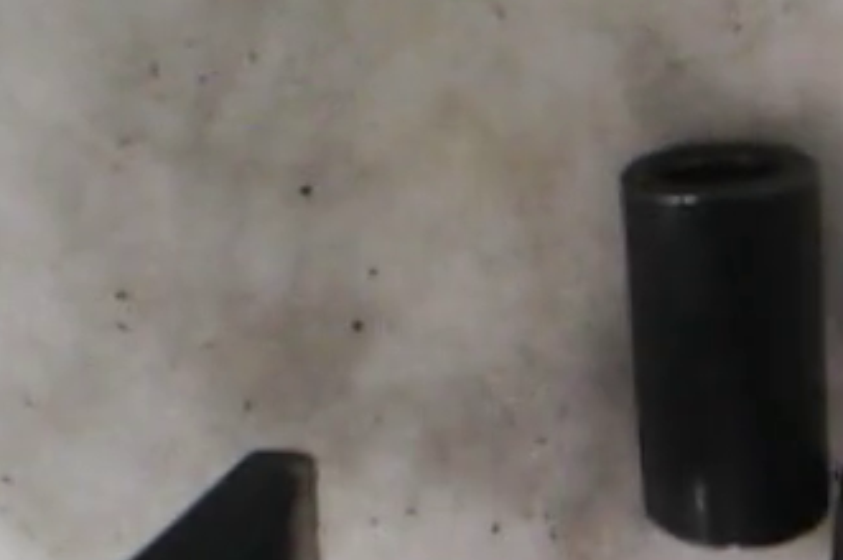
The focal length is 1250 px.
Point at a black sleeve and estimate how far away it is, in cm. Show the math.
Location: (729, 342)
Opposite edges: (720, 144), (732, 546)
Apparent span = sqrt((732 - 720)**2 + (546 - 144)**2) = 402 px
Physical span ~ 3.7 cm
Depth = focal length * physical span / apparent span = 1250 * 3.7 / 402 = 11.5 cm
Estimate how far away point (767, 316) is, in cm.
11.0
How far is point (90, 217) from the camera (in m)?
0.125
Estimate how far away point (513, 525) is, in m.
0.134
